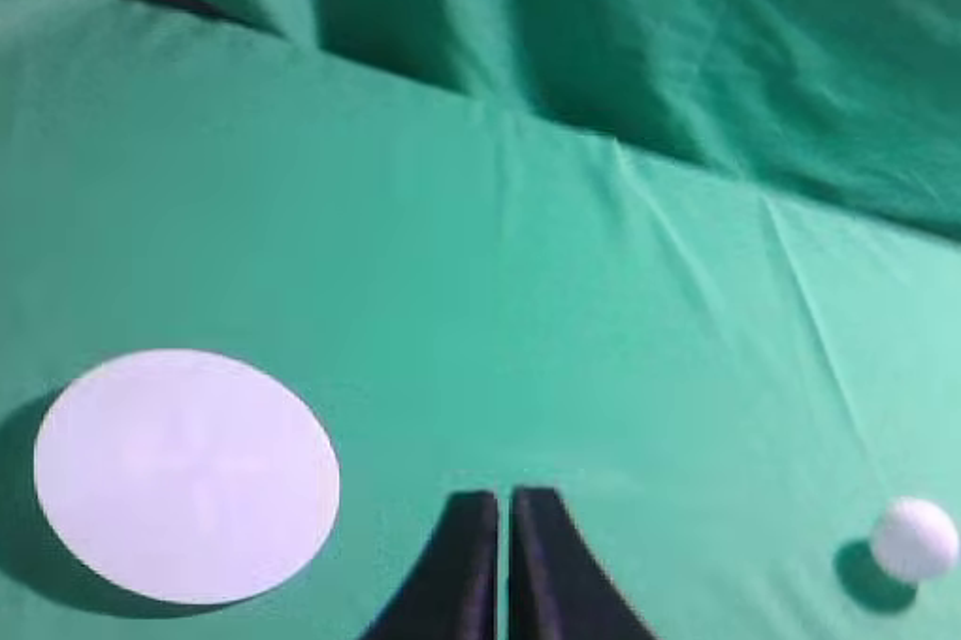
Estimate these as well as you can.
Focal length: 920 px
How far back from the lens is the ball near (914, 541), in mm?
434 millimetres

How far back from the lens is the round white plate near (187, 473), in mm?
367 millimetres

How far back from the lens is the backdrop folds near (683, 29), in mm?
699 millimetres

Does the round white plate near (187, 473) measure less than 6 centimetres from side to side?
No

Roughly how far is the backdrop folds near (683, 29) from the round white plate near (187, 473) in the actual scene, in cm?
51 centimetres

